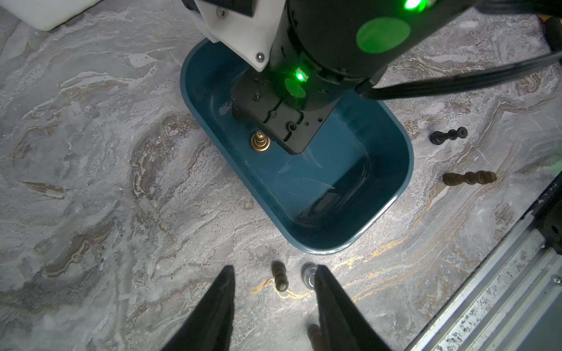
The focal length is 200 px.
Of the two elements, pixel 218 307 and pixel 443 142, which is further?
pixel 443 142

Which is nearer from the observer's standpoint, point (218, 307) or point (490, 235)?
point (218, 307)

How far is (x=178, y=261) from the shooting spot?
0.231 metres

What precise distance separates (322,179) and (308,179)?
18mm

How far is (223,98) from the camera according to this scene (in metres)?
0.258

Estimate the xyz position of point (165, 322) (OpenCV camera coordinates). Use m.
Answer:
(-0.126, 0.166, 0.222)

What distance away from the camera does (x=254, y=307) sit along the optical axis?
0.231 m

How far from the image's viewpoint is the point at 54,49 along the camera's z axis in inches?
10.02

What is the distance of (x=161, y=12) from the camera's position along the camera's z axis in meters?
0.272

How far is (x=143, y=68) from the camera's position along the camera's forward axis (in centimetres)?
26.0

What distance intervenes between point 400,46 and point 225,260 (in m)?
0.245

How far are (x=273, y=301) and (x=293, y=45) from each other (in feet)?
0.811

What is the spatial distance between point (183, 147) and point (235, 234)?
0.122 m

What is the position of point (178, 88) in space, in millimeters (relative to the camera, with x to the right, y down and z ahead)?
(-130, -96, 259)

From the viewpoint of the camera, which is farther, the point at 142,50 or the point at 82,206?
the point at 142,50

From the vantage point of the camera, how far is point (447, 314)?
0.245m

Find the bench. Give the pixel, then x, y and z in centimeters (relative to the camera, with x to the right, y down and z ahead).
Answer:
(91, 182), at (-22.3, 1.9, 23.6)

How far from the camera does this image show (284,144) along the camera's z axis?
14.5 centimetres
